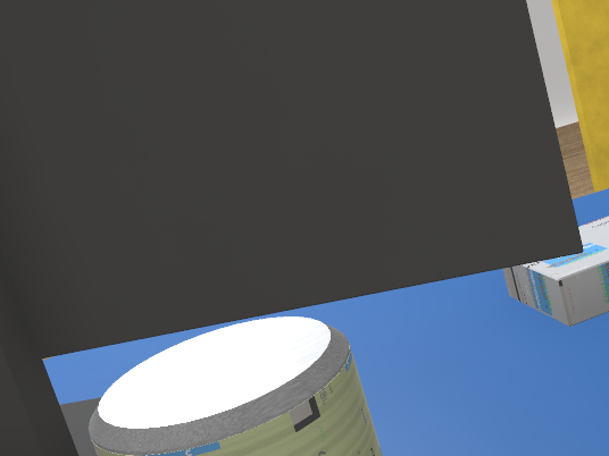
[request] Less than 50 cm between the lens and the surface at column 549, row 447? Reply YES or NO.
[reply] YES
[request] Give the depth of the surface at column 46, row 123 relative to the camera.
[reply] 40.8 cm
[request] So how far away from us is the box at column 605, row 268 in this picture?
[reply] 47.0 cm
